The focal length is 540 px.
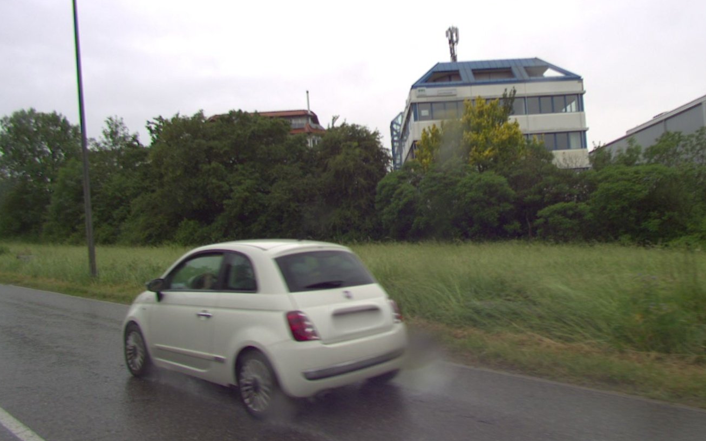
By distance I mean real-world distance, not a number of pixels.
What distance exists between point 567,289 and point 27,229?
68.3 meters

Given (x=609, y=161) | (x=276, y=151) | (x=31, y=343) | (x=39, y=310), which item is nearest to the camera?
(x=31, y=343)

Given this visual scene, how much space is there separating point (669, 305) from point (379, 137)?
1476 inches

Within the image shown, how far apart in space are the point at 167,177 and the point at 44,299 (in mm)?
24233

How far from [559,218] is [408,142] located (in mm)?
25595

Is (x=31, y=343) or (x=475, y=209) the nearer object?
(x=31, y=343)

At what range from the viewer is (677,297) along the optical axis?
5.66 meters

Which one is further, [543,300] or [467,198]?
[467,198]

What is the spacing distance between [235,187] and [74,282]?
801 inches

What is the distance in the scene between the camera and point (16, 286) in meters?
20.6

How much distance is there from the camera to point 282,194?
119 ft

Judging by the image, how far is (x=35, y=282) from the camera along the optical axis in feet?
68.1

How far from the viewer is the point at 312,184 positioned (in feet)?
118

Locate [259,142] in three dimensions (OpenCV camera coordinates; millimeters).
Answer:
(-6472, -5349, 39046)

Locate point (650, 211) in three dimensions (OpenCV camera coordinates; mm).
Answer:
(16064, -460, 27760)

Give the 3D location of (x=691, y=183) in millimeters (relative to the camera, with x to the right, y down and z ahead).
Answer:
(19993, -2170, 30152)

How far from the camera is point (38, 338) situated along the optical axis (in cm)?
933

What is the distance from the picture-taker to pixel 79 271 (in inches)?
685

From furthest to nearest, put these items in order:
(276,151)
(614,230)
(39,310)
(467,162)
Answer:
(276,151)
(467,162)
(614,230)
(39,310)

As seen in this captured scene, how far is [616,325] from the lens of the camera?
19.7ft

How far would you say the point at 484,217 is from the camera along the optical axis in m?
28.5

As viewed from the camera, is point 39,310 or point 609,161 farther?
point 609,161

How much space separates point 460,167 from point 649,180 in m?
10.2
